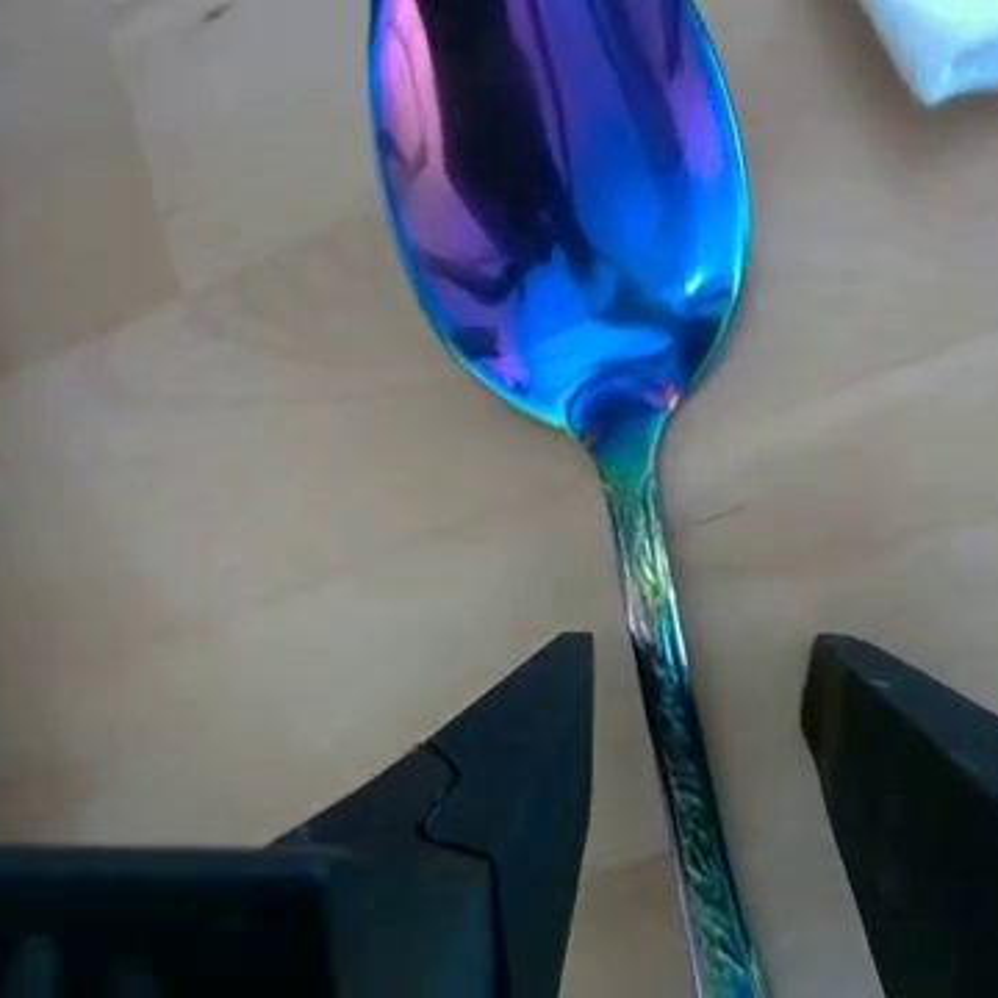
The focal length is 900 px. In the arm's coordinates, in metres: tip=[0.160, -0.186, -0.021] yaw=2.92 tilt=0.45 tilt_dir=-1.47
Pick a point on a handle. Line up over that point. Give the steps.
Handle: at (666, 749)
Where the gripper would land: (686, 665)
Gap right in the picture: about -0.002 m
Gap up in the picture: about -0.010 m
Picture right, in the arm's axes = (cos(yaw), sin(yaw)) = (cos(2.92), sin(2.92)) = (-0.976, 0.220)
Picture up, in the arm's axes = (-sin(yaw), cos(yaw)) = (-0.220, -0.976)
Move = gap right * picture right + gap up * picture up = -0.002 * (-0.976, 0.220) + (-0.010) * (-0.220, -0.976) = (0.004, 0.009) m
Target = tip + move = (0.160, -0.186) + (0.004, 0.009) = (0.164, -0.177) m
Length of the move = sqrt(0.004^2 + 0.009^2) = 0.010 m
Lined up before the move (within 0.02 m)? 0.010 < 0.02, so yes
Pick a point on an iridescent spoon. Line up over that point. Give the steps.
Iridescent spoon: at (555, 195)
Where the gripper would land: (686, 665)
Gap right in the picture: about -0.013 m
Gap up in the picture: about 0.054 m
Picture right, in the arm's axes = (cos(yaw), sin(yaw)) = (cos(2.92), sin(2.92)) = (-0.976, 0.220)
Picture up, in the arm's axes = (-sin(yaw), cos(yaw)) = (-0.220, -0.976)
Move = gap right * picture right + gap up * picture up = -0.013 * (-0.976, 0.220) + 0.054 * (-0.220, -0.976) = (0.001, -0.056) m
Target = tip + move = (0.160, -0.186) + (0.001, -0.056) = (0.161, -0.242) m
Length of the move = sqrt(0.001^2 + (-0.056)^2) = 0.056 m
Lined up before the move (within 0.02 m)? 0.056 >= 0.02, so no
